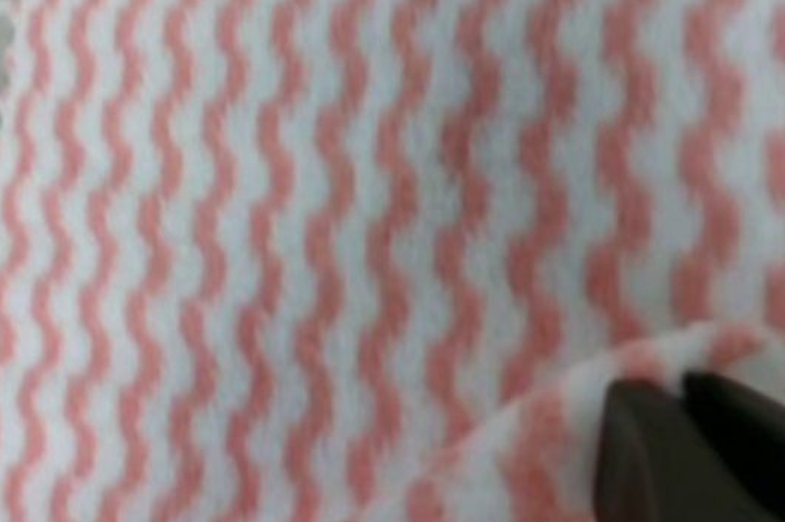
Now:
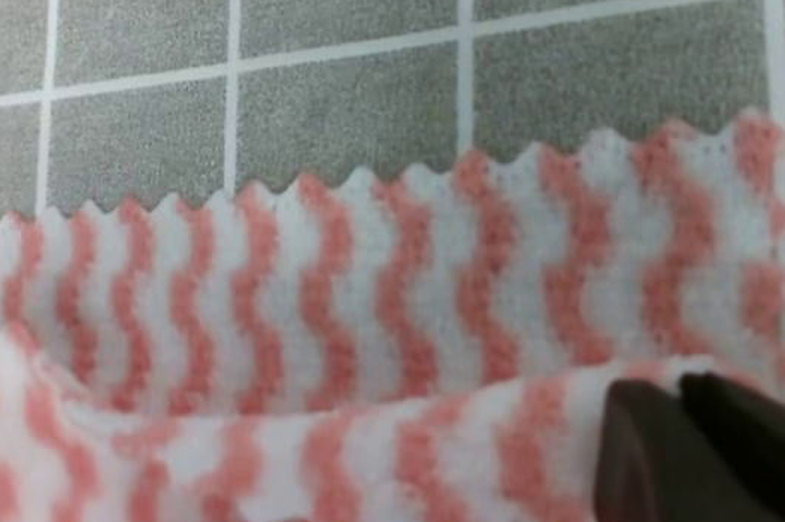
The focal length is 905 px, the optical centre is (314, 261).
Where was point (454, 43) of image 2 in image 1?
out of view
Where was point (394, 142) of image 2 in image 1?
out of view
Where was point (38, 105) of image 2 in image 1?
out of view
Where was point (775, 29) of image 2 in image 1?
out of view
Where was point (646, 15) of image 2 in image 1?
out of view
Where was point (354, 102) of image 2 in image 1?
out of view
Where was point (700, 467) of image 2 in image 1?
on the gripper
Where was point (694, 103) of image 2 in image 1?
out of view
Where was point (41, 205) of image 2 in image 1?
out of view
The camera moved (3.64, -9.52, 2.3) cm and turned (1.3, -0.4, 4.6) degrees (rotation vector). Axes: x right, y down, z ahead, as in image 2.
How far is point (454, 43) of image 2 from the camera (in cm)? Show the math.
Same point in image 1: out of view, so can't triangulate
Estimated depth: about 16.5 cm
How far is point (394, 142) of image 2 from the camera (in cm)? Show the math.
Same point in image 1: out of view, so can't triangulate
Estimated depth: about 16.8 cm
